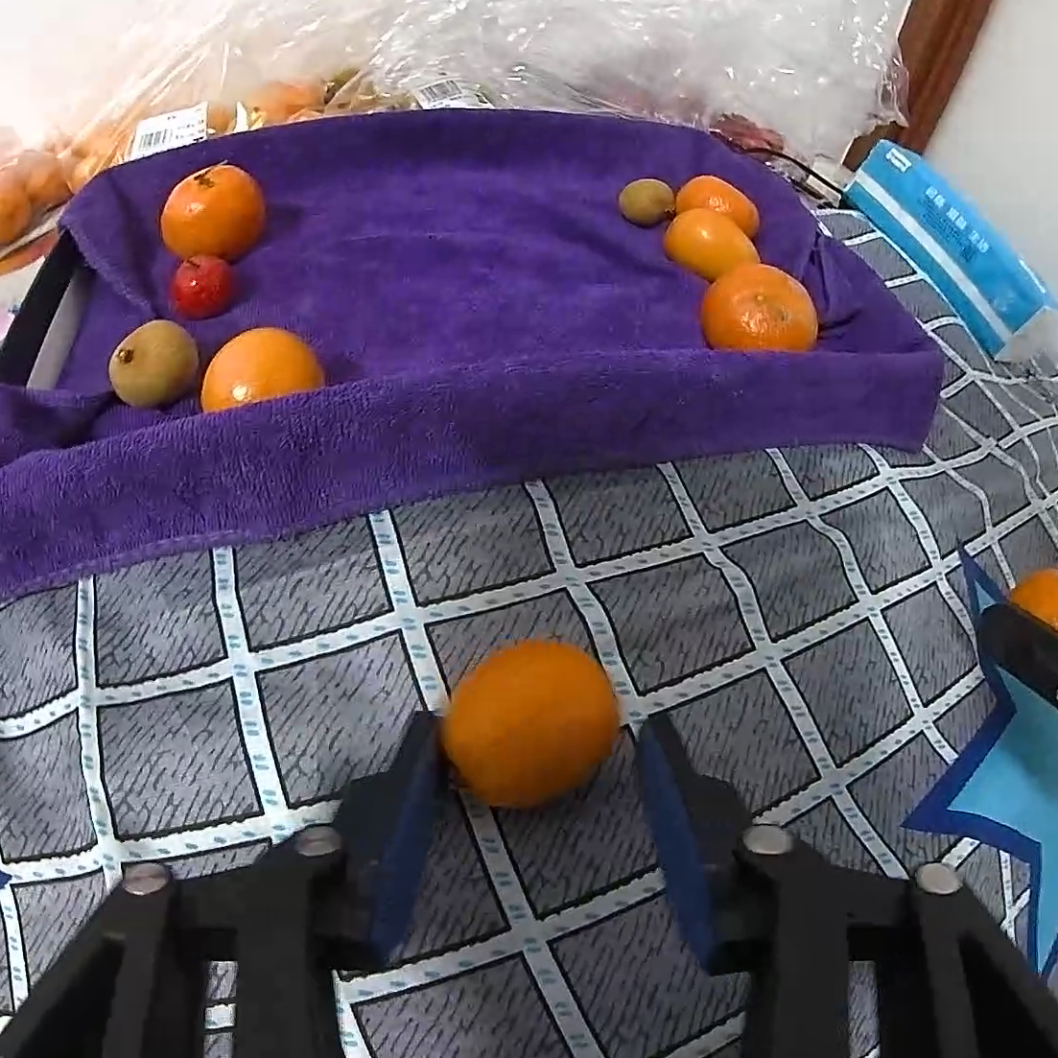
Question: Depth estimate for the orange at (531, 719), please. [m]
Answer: I'd estimate 0.104 metres.

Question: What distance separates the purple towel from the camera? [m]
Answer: The depth is 0.183 metres.

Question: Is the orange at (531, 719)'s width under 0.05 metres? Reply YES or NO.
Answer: YES.

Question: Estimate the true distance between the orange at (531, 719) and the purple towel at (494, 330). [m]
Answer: I'd say 0.134 metres.

